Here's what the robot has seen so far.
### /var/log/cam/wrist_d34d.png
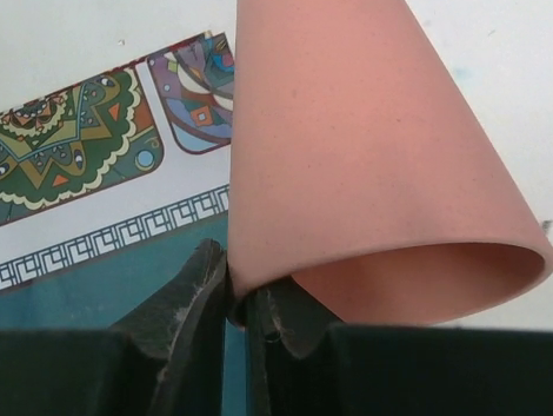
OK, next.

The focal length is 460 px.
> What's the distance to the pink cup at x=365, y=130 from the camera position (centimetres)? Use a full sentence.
The pink cup at x=365, y=130 is at a depth of 11.2 centimeters.
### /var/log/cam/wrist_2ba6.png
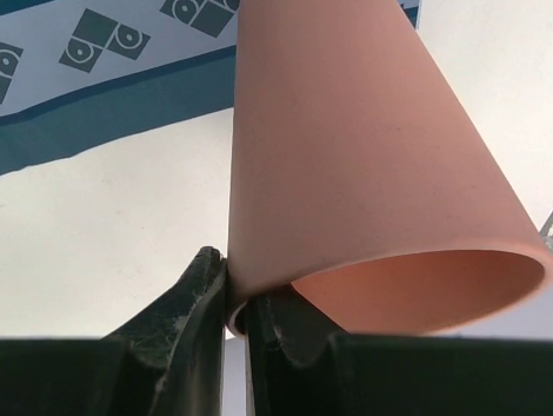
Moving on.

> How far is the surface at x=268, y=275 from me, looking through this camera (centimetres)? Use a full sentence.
Seen from the camera, the surface at x=268, y=275 lies at a depth of 10.1 centimeters.
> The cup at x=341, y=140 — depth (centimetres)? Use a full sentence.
In this image, the depth of the cup at x=341, y=140 is roughly 10.8 centimeters.
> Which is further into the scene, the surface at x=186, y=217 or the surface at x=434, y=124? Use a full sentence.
Of the pair the surface at x=186, y=217 and the surface at x=434, y=124, the one farther out is the surface at x=186, y=217.
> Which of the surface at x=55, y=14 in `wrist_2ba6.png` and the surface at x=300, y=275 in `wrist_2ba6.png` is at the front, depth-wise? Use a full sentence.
Looking at the surface at x=55, y=14 in `wrist_2ba6.png` and the surface at x=300, y=275 in `wrist_2ba6.png`, the camera sits closer to the surface at x=300, y=275 in `wrist_2ba6.png`.
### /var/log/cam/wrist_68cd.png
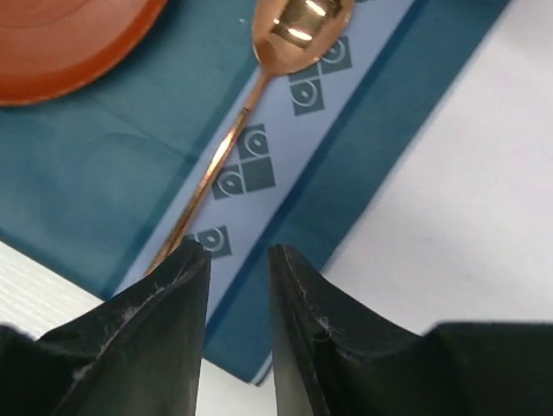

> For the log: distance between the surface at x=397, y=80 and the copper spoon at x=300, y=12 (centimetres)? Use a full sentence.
Between the surface at x=397, y=80 and the copper spoon at x=300, y=12, the distance is 5.8 centimeters.
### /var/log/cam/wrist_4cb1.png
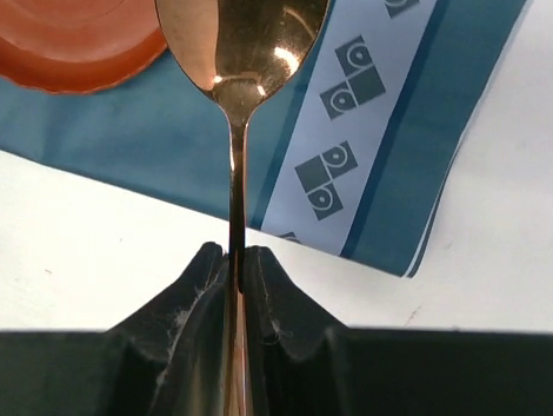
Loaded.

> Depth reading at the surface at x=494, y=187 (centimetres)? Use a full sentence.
The image puts the surface at x=494, y=187 at a depth of 25.1 centimeters.
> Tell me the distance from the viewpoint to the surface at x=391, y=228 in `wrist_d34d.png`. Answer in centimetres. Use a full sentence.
The image puts the surface at x=391, y=228 in `wrist_d34d.png` at a depth of 9.7 centimeters.
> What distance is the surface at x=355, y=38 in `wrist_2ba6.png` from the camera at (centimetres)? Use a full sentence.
The distance between the lens and the surface at x=355, y=38 in `wrist_2ba6.png` is 12.9 centimeters.
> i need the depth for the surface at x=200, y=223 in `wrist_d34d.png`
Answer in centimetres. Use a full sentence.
The surface at x=200, y=223 in `wrist_d34d.png` lies at roughly 21.9 centimeters from the camera.
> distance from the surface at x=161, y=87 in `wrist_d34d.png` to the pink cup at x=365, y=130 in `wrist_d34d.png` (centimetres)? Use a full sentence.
In the real scene, the surface at x=161, y=87 in `wrist_d34d.png` and the pink cup at x=365, y=130 in `wrist_d34d.png` are separated by 13.7 centimeters, point to point.
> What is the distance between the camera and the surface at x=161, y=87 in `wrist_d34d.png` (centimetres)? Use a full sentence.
In camera coordinates, the surface at x=161, y=87 in `wrist_d34d.png` has a depth of 21.8 centimeters.
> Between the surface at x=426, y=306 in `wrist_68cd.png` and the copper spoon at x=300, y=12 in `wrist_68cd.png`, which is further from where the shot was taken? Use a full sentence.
Out of the copper spoon at x=300, y=12 in `wrist_68cd.png` and the surface at x=426, y=306 in `wrist_68cd.png`, the one further from the camera is the surface at x=426, y=306 in `wrist_68cd.png`.
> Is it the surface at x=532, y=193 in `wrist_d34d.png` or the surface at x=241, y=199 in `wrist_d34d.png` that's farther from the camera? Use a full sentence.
Checking the surface at x=532, y=193 in `wrist_d34d.png` against the surface at x=241, y=199 in `wrist_d34d.png`, the farther from the camera turns out to be the surface at x=532, y=193 in `wrist_d34d.png`.
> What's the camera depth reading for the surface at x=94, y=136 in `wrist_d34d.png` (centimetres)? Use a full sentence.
The surface at x=94, y=136 in `wrist_d34d.png` appears at a camera distance of 21.8 centimeters.
